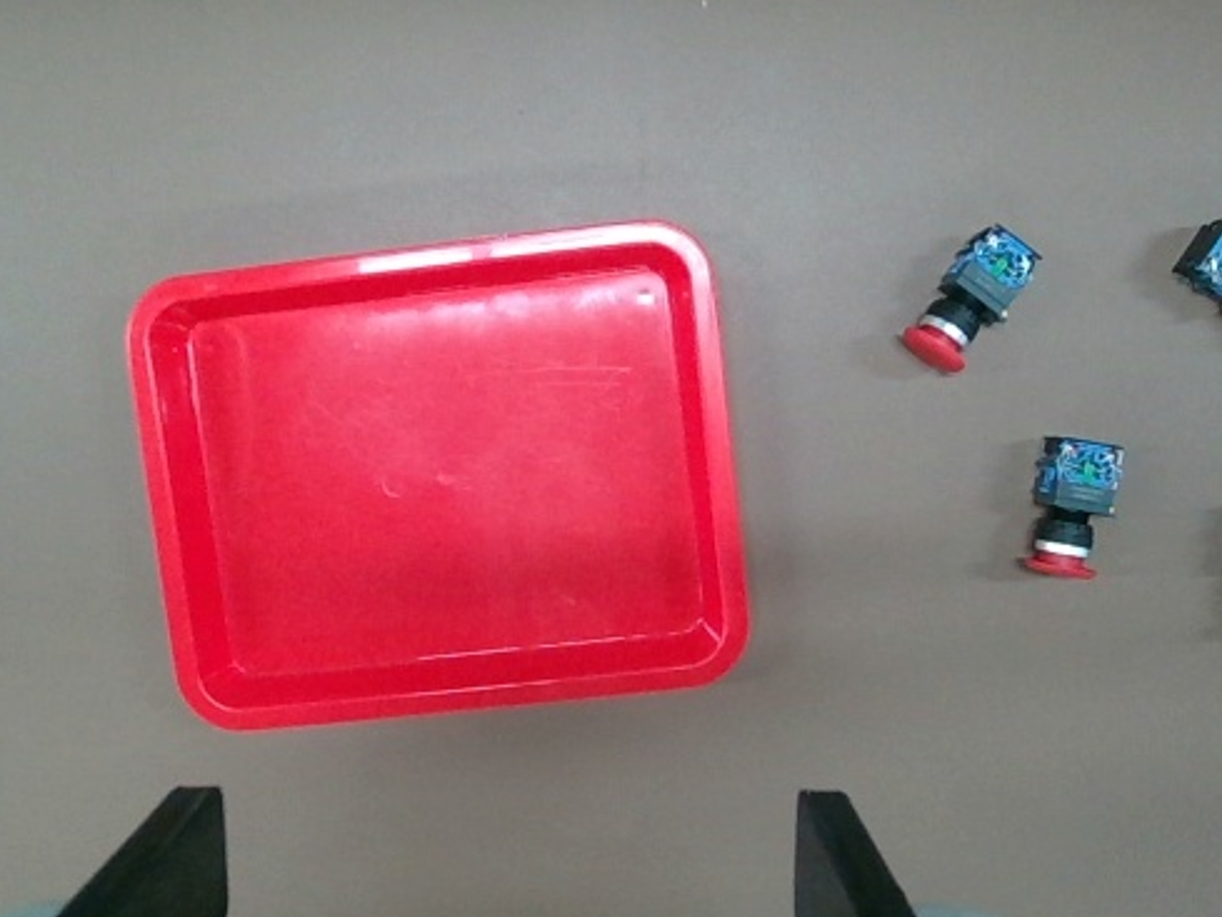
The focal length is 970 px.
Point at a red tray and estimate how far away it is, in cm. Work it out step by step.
Pixel: (443, 465)
Opposite edges: (154, 511), (731, 447)
Span in pixels = √((731 − 154)² + (511 − 447)²) = 581 px
True span ≈ 33.0 cm
Distance from the camera = focal length × true span / span in pixels = 970 × 33.0 / 581 = 55.1 cm
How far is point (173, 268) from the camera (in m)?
0.569
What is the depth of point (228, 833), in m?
0.596
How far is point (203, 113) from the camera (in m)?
0.561
